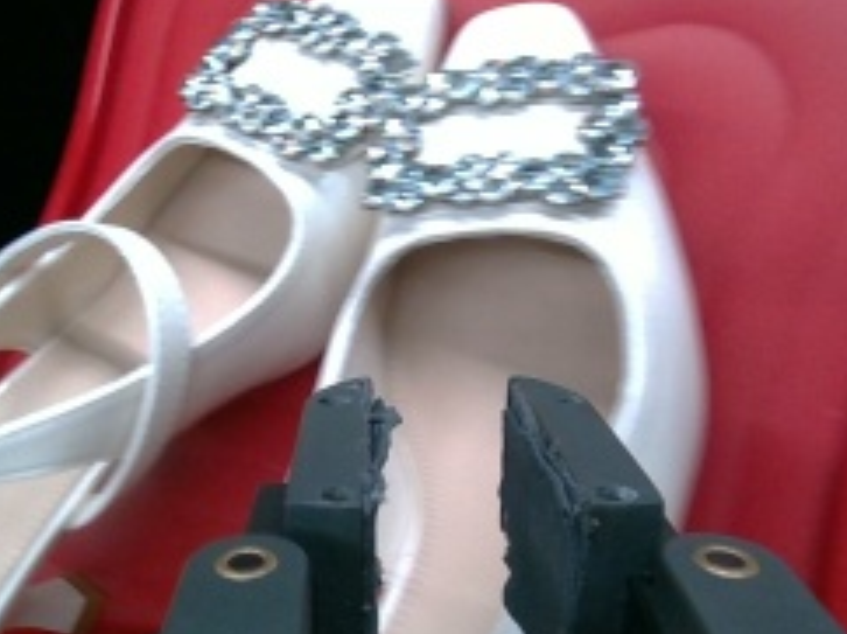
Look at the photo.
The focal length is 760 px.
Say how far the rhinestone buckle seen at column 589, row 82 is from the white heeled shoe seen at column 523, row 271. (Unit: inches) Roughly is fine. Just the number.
2

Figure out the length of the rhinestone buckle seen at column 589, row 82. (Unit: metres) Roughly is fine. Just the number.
0.06

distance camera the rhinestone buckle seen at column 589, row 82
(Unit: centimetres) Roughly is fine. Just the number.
17

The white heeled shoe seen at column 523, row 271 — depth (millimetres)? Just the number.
185

